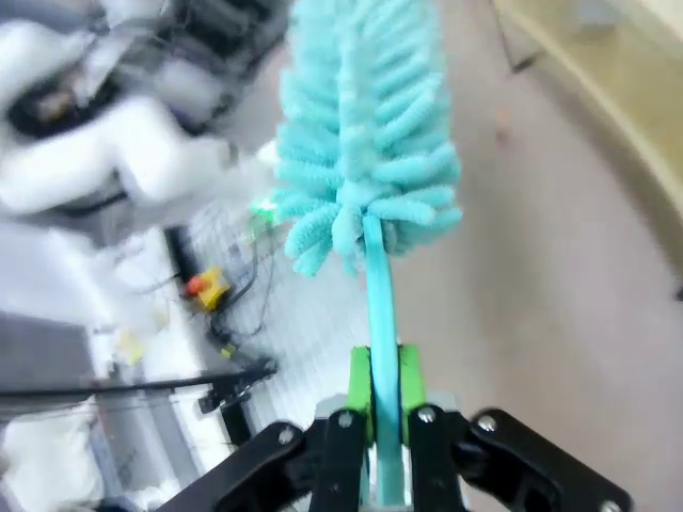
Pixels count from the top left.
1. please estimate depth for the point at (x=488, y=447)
Depth: 9.0 centimetres.
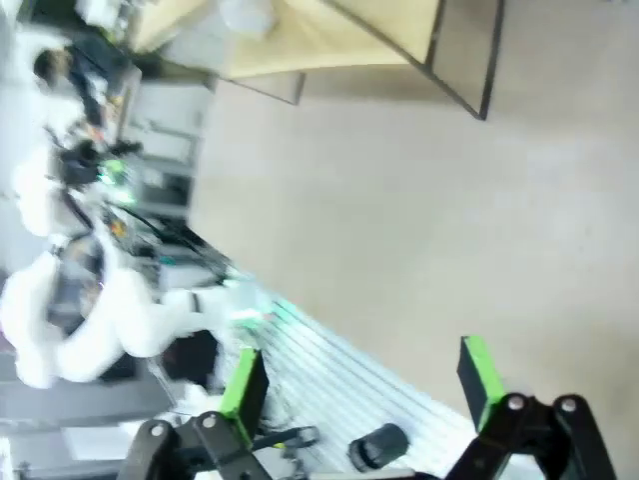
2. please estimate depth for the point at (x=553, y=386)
Depth: 33.7 centimetres.
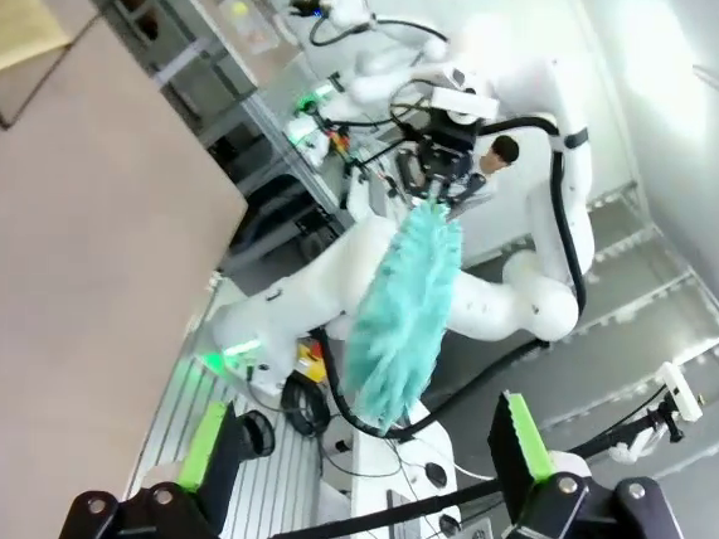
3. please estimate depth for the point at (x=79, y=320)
Depth: 48.6 centimetres.
